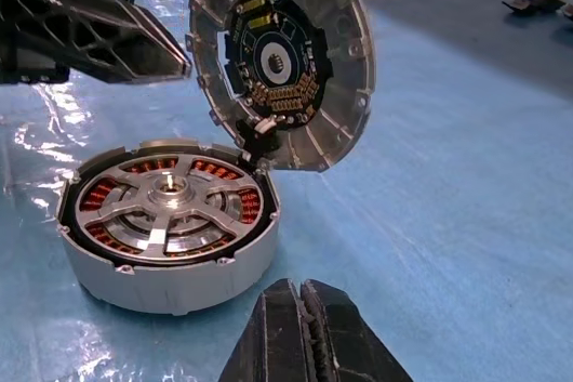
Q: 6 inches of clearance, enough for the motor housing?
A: yes
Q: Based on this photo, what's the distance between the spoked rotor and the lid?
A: 2.7 inches
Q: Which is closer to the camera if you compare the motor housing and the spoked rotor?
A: the motor housing
